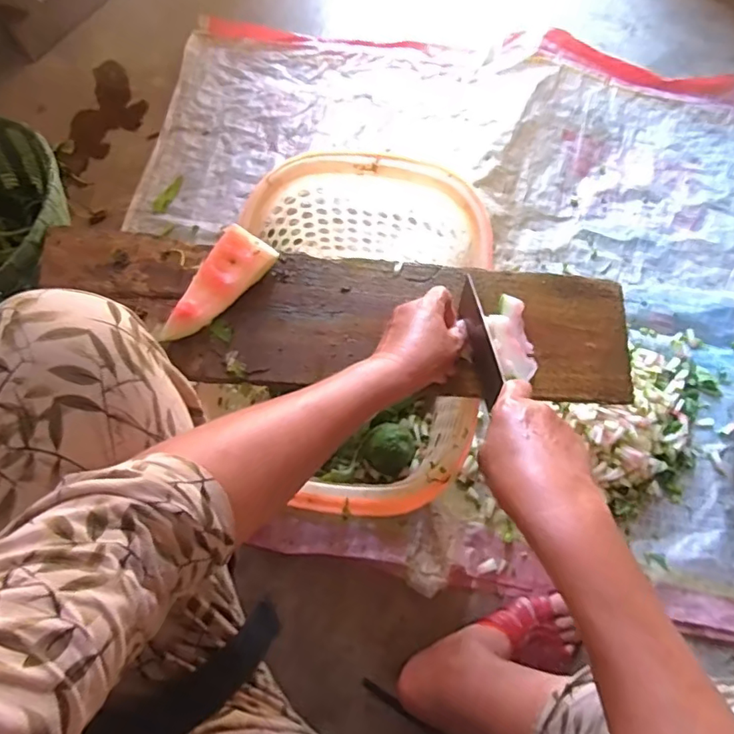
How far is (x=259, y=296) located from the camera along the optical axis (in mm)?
567

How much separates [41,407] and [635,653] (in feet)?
1.158

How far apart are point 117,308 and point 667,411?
70.8cm

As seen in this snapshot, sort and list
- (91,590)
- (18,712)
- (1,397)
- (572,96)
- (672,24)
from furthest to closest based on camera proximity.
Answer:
(672,24) → (572,96) → (1,397) → (91,590) → (18,712)

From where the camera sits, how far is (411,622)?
70.5 centimetres

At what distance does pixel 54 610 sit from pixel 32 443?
107mm

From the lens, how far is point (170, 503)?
28.2 cm

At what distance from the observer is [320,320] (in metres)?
0.554

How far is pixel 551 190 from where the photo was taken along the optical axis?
0.867 meters

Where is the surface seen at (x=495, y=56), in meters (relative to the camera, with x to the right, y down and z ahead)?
(0.231, -0.560, 0.911)

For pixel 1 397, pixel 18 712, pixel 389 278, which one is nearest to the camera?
pixel 18 712

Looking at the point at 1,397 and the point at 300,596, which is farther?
the point at 300,596

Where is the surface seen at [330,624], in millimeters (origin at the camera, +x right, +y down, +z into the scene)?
(-47, 318, 699)

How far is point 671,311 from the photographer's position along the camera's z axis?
2.628 feet

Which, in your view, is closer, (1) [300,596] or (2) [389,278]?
(2) [389,278]

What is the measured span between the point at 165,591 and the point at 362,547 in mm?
438

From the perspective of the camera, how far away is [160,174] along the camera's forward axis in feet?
2.929

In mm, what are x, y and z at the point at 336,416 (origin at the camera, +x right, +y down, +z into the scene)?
(-22, 33, 374)

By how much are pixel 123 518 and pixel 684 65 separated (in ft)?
3.893

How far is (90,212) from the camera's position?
2.849 feet

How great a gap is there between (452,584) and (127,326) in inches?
21.42

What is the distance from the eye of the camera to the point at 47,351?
11.75 inches

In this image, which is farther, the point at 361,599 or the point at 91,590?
the point at 361,599
